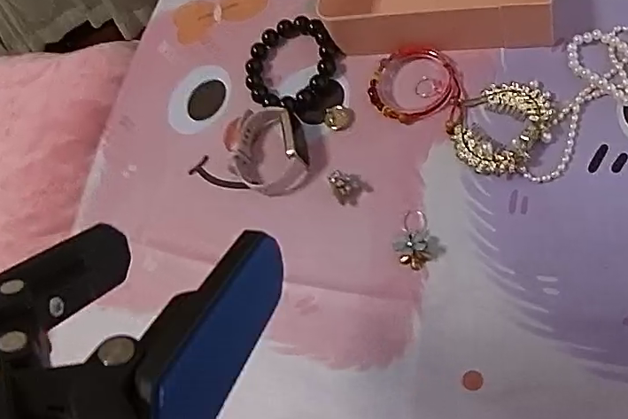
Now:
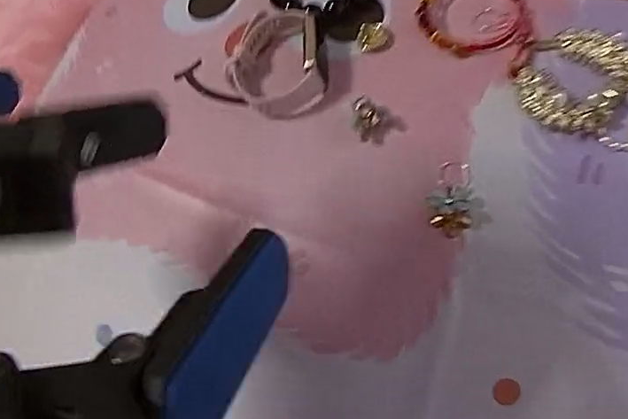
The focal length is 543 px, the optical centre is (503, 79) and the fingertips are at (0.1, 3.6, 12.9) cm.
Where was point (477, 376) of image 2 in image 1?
[449, 372]
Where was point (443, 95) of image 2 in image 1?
[398, 157]
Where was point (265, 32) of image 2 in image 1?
[253, 126]
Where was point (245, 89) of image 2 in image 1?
[246, 177]
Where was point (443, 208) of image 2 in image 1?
[407, 249]
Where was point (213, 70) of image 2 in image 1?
[219, 163]
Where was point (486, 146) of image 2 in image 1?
[435, 194]
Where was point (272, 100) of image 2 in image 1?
[268, 185]
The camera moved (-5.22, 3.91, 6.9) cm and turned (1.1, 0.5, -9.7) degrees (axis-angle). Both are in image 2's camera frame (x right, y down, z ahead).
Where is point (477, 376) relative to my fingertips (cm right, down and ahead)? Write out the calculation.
Match in image 1: (449, 372)
Lens distortion: too large to triangulate
Estimated depth ≈ 21.2 cm
Right of the camera ≈ -1.1 cm
Down from the camera ≈ 13.0 cm
Offset = (right, down, depth) − fingertips = (-1.1, 13.0, 21.2) − (0.1, 3.6, 12.9) = (-1.2, 9.4, 8.3) cm
Is that point where the fingertips would close? no
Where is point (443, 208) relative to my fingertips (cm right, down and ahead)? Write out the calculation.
Match in image 1: (407, 249)
Lens distortion: too large to triangulate
Estimated depth ≈ 25.9 cm
Right of the camera ≈ -3.0 cm
Down from the camera ≈ 6.3 cm
Offset = (right, down, depth) − fingertips = (-3.0, 6.3, 25.9) − (0.1, 3.6, 12.9) = (-3.1, 2.7, 13.0) cm
Is that point where the fingertips would close? no
